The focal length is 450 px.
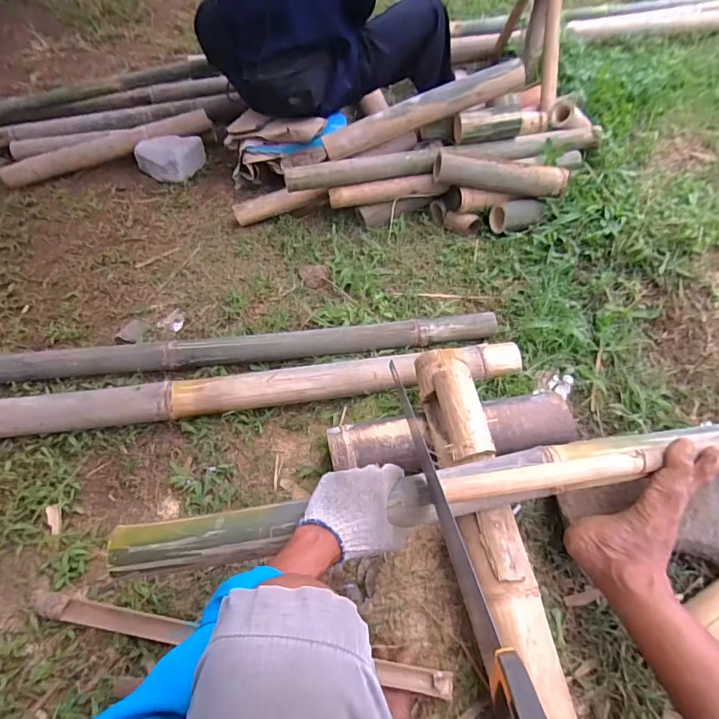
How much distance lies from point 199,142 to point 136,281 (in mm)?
626

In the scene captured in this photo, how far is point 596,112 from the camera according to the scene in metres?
1.358

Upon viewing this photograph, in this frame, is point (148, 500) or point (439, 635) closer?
point (439, 635)

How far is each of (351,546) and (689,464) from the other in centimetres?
46.1

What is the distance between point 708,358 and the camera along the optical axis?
888 mm

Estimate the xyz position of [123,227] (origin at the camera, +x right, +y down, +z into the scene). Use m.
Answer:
(-0.719, -0.403, 1.369)

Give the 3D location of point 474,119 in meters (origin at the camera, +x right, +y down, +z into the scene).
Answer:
(0.300, -0.626, 1.174)

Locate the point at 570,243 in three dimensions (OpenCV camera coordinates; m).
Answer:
(0.531, -0.293, 1.132)

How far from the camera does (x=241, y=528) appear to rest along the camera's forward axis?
57.1 cm

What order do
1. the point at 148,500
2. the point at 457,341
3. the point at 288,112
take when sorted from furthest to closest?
the point at 288,112 > the point at 457,341 > the point at 148,500

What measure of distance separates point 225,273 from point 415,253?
0.513 meters

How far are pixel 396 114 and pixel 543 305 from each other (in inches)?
24.84

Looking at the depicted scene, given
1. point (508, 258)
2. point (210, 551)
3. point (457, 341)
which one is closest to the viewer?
point (210, 551)

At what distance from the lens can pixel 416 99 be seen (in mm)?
1163

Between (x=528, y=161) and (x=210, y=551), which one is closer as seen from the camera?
(x=210, y=551)

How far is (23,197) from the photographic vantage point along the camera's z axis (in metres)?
1.506

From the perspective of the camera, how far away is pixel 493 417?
810 millimetres

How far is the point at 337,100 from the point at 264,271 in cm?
58.2

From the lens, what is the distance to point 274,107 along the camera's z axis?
1315 millimetres

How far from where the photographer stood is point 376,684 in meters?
0.277

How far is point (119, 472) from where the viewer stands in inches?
34.65

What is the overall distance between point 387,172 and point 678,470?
96.9 cm

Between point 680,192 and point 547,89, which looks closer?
point 680,192
